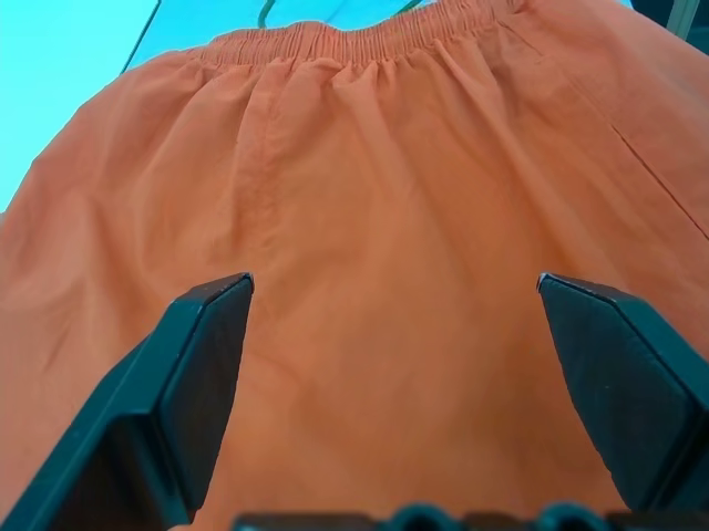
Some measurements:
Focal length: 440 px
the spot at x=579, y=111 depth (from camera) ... 17 cm
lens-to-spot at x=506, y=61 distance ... 19 cm
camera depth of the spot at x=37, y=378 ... 17 cm
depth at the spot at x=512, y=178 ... 17 cm
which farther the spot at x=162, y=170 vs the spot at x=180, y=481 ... the spot at x=162, y=170
